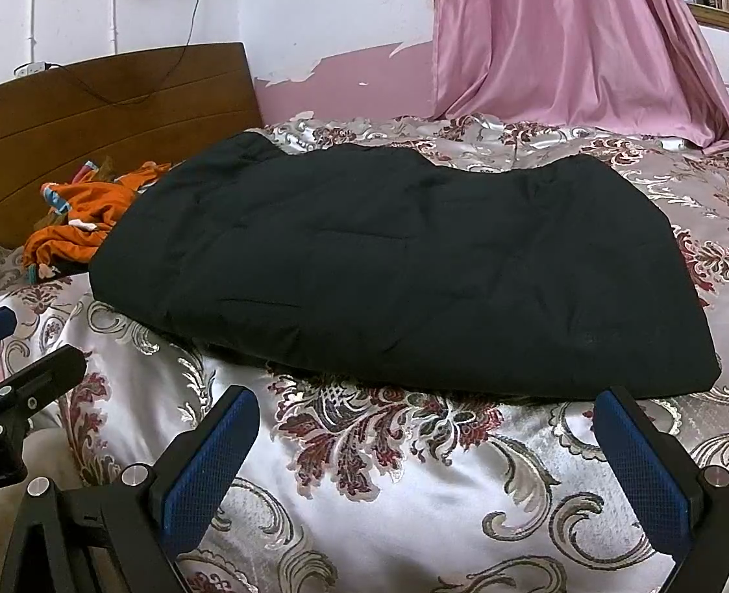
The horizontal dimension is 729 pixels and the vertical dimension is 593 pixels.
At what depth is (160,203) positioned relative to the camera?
1.328 ft

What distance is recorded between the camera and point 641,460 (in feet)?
0.230

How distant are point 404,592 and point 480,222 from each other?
0.929 ft

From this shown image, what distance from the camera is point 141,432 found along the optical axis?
0.272 m

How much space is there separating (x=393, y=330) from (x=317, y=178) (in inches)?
8.95

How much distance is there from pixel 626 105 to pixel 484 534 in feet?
4.532

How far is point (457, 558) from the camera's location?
170 mm

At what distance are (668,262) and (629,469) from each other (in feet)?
0.809

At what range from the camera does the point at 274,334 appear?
0.284 metres

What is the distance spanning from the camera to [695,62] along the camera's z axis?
0.751 meters

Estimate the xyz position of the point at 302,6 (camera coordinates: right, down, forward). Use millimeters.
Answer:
(-317, -1237, 1391)

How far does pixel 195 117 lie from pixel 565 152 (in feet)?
4.392

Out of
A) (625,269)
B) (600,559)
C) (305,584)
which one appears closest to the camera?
(600,559)

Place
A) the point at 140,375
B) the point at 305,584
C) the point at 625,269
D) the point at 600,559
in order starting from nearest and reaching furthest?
the point at 600,559 < the point at 305,584 < the point at 625,269 < the point at 140,375

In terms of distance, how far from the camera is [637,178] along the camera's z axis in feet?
1.484

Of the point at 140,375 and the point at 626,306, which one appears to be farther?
the point at 140,375

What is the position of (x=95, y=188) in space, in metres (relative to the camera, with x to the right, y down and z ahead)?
(-0.634, -0.234, 0.751)

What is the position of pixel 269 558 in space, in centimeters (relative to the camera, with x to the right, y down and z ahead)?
(-6.3, 15.6, 19.8)

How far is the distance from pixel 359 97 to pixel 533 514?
165.1 centimetres

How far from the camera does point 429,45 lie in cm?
128.7

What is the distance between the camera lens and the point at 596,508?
16.2 cm

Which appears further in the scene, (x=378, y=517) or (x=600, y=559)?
(x=378, y=517)
